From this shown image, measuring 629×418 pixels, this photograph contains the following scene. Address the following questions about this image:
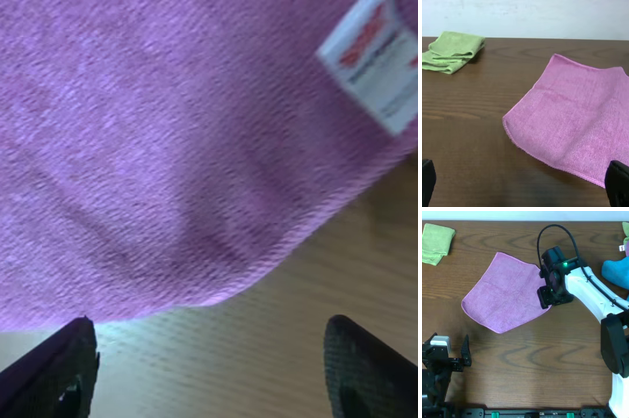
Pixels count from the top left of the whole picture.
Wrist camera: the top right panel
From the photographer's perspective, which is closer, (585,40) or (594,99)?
(594,99)

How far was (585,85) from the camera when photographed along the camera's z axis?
420 millimetres

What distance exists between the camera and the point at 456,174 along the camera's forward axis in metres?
0.243

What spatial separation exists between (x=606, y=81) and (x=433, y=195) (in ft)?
1.317

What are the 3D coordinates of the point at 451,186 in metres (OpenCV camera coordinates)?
(-0.094, 0.104, 0.231)

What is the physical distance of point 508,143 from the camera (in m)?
0.288

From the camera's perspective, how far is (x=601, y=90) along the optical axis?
40.9 centimetres

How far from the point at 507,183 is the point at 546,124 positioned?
0.121 meters

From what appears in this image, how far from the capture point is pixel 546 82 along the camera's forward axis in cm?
41.6

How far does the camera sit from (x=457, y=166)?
25.2cm

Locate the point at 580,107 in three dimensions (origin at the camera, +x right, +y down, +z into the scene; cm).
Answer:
(10.4, 0.8, 36.1)

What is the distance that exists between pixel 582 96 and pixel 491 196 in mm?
262

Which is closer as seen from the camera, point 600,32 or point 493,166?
point 493,166

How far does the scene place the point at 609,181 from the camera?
3.66 inches

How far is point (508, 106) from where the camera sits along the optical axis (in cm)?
35.0

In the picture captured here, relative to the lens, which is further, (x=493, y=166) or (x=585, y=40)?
(x=585, y=40)

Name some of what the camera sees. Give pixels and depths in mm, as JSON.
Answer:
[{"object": "cloth", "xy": [603, 123], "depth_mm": 334}]

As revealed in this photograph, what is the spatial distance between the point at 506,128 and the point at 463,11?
0.438 meters
